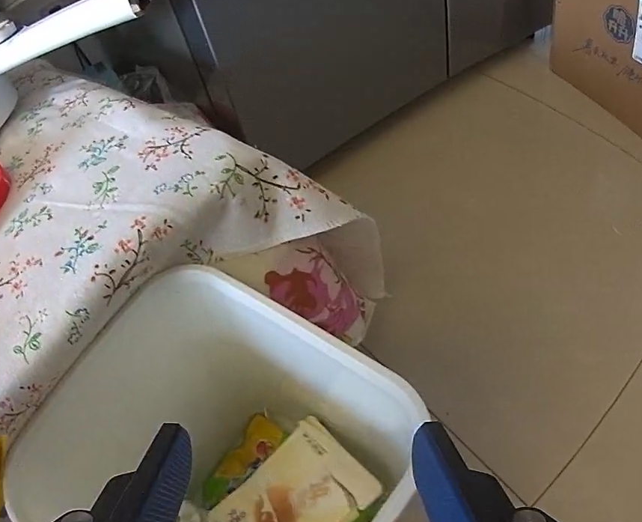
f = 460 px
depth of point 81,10 343 mm
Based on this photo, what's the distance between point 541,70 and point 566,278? 544 mm
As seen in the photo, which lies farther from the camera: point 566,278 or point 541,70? point 541,70
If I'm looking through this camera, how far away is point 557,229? 607 mm
